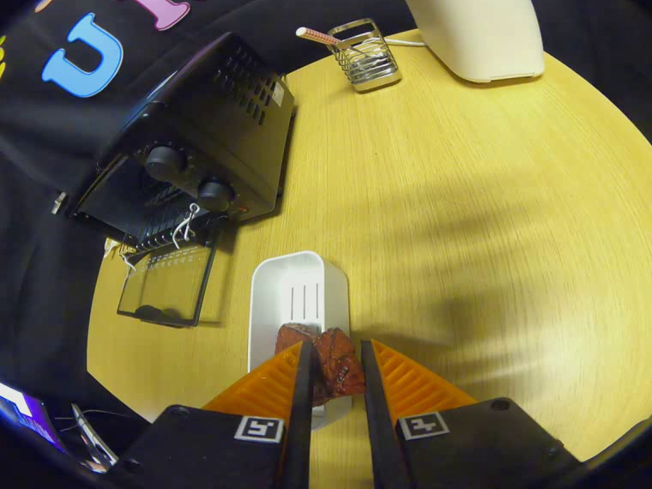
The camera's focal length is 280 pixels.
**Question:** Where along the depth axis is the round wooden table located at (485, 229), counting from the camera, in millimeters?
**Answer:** 208 mm

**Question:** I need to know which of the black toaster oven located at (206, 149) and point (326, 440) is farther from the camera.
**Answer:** the black toaster oven located at (206, 149)

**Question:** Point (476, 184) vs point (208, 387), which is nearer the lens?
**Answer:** point (476, 184)

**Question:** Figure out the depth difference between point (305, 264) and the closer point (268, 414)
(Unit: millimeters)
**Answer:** 163 mm

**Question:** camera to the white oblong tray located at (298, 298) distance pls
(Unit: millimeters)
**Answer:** 253 mm

